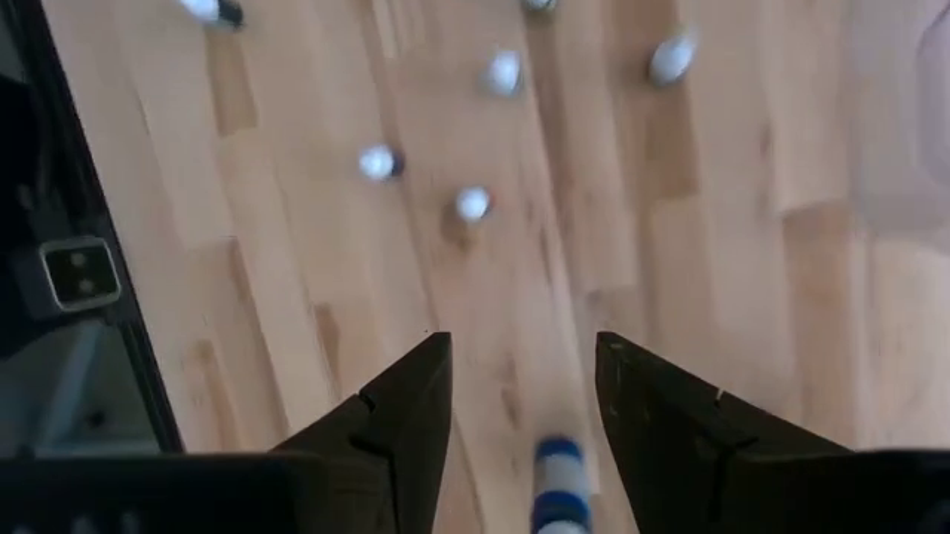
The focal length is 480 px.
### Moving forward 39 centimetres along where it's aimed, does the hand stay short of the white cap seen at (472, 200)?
No.

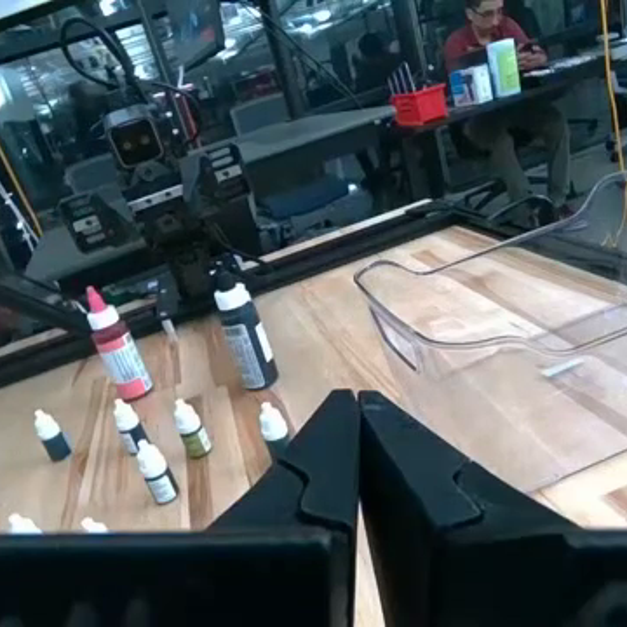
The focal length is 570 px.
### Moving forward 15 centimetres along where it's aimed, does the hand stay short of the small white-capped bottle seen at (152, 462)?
Yes.

